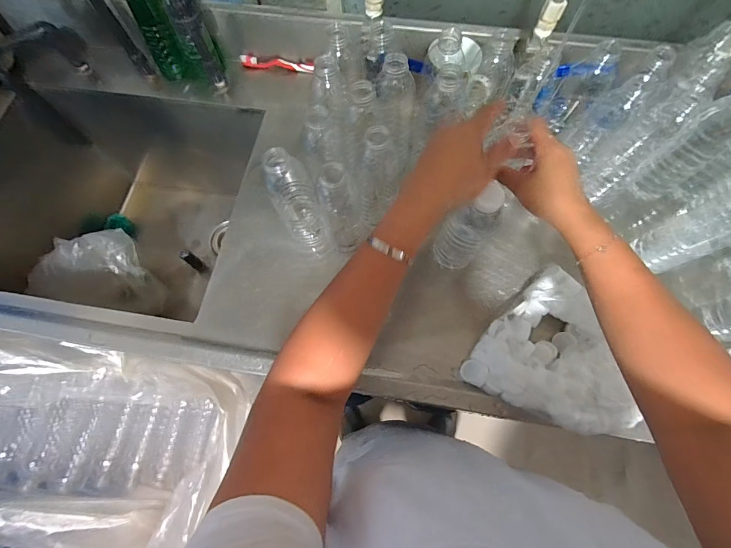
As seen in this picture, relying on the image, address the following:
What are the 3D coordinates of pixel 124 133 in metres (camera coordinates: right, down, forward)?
(-0.654, -0.380, 0.932)

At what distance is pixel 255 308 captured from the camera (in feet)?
1.80

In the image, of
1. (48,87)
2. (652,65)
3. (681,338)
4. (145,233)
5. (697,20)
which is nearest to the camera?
(681,338)

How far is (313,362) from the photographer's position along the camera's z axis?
0.30m

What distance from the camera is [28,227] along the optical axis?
0.83m

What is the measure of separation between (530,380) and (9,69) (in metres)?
1.11

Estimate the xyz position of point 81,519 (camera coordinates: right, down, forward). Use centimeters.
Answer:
(-50.9, 44.1, 61.6)

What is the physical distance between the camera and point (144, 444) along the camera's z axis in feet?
2.51

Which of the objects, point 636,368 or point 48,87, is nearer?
point 636,368

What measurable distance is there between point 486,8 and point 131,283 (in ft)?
2.91

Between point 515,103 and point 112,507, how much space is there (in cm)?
95.9

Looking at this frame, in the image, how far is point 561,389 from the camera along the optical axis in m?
0.44

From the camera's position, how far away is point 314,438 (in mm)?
265

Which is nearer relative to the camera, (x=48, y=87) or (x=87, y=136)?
(x=48, y=87)

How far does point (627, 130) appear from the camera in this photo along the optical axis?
0.50 meters

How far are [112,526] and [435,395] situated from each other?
0.63 metres

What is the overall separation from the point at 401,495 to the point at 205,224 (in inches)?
37.80

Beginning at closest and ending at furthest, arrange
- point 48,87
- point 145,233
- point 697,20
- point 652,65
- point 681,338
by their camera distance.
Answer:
point 681,338 < point 652,65 < point 697,20 < point 48,87 < point 145,233

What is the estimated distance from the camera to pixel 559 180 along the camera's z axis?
36.9 cm

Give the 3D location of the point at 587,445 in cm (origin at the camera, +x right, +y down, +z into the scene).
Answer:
(74.4, 57.7, 115.3)

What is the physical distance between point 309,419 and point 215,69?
694 mm

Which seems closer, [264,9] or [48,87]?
[264,9]

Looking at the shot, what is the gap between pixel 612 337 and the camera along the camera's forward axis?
0.34 meters
